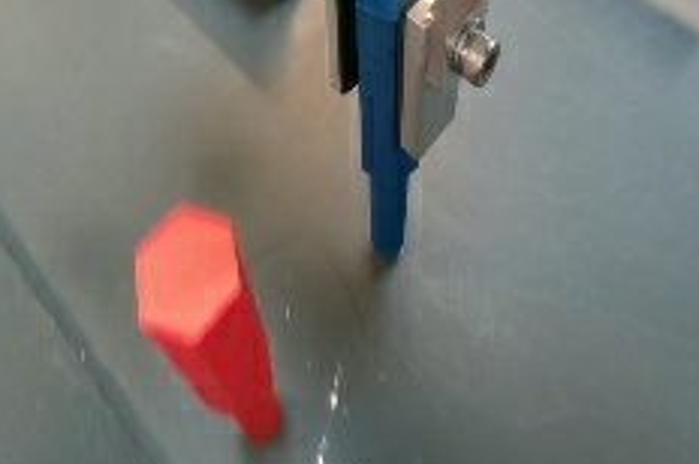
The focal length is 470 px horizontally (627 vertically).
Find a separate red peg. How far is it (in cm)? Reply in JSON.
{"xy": [194, 296], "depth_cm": 9.3}
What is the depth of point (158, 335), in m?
0.093
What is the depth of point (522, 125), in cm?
24.1
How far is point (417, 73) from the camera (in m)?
0.125
